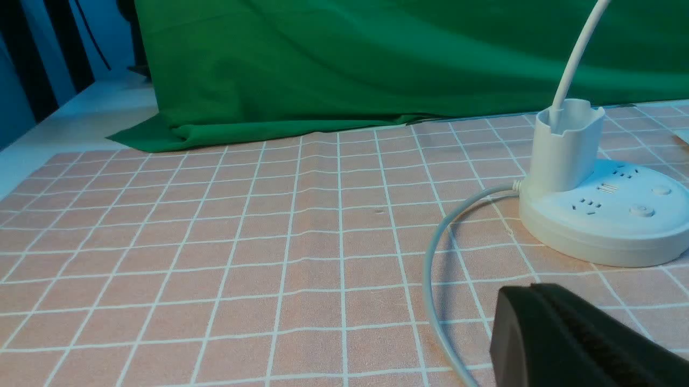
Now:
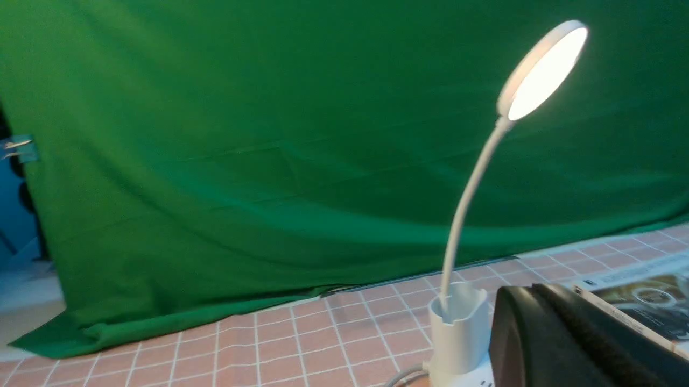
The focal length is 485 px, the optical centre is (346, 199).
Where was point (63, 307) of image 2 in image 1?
[156, 111]
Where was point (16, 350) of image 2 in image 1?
[113, 143]
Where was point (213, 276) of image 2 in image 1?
[299, 90]
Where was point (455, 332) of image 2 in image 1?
[562, 144]
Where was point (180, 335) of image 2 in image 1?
[264, 144]
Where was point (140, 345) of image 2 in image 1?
[226, 148]
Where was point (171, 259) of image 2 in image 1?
[259, 66]
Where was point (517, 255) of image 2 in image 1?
[636, 103]
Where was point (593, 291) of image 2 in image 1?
out of view
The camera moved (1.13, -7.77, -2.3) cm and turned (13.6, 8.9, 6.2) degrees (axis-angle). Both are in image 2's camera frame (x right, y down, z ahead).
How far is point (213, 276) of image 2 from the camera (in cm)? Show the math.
In image 1: (299, 90)
Lens distortion: small
Corrected for the turn = (299, 90) rotated by (-13.6, -8.9, -6.2) degrees = (218, 215)
Shift in y = 215 − 276 = -61 px
Pixels from centre = 215 − 199 = 16 px
Depth = (focal length × move down − pixels from centre × move ahead) ÷ shift = (485 × (-7.77) − 16 × (-2.3)) ÷ (-61) = (-3768.45 − (-36.8)) ÷ (-61) = -3731.65 ÷ (-61) = 61.2 cm
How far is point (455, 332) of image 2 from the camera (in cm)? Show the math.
In image 1: (562, 144)
Lens distortion: small
Corrected for the turn = (562, 144) rotated by (-13.6, -8.9, -6.2) degrees = (476, 242)
Shift in y = 242 − 332 = -90 px
Pixels from centre = 242 − 199 = 43 px
Depth = (focal length × move down − pixels from centre × move ahead) ÷ shift = (485 × (-7.77) − 43 × (-2.3)) ÷ (-90) = (-3768.45 − (-98.9)) ÷ (-90) = -3669.55 ÷ (-90) = 40.8 cm
